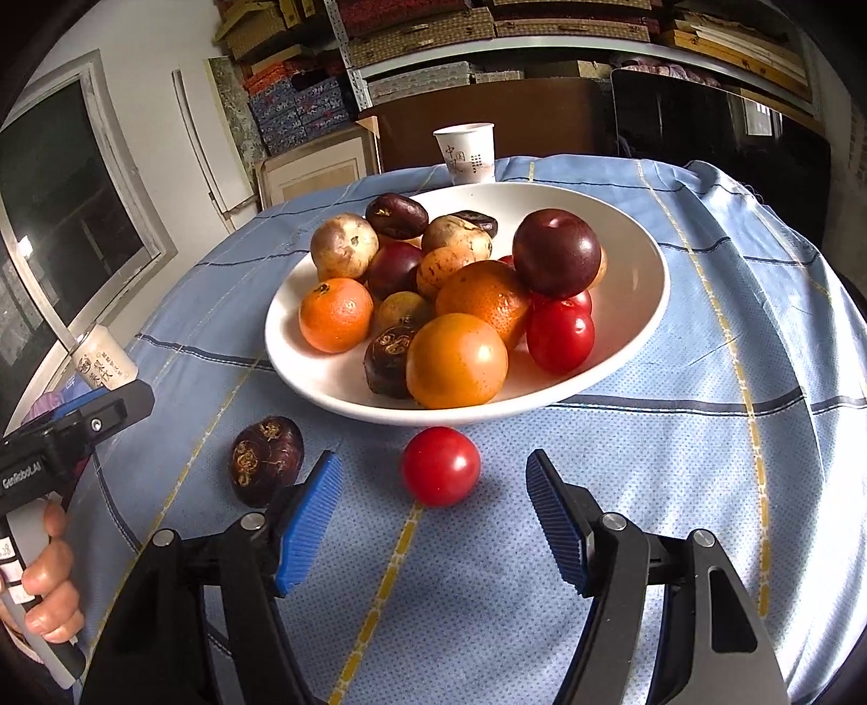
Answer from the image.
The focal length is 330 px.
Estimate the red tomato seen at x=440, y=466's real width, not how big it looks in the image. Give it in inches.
1.2
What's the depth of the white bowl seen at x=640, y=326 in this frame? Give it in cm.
12.3
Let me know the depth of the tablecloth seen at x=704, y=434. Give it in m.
0.116
